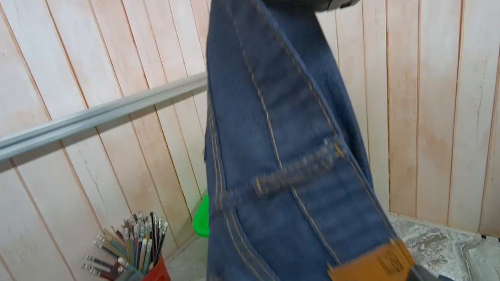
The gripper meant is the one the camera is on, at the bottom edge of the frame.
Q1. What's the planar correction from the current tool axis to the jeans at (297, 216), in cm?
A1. Move the gripper 1.7 centimeters to the right and 5.0 centimeters down.

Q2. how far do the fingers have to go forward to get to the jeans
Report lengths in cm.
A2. About 7.9 centimeters, forward only.

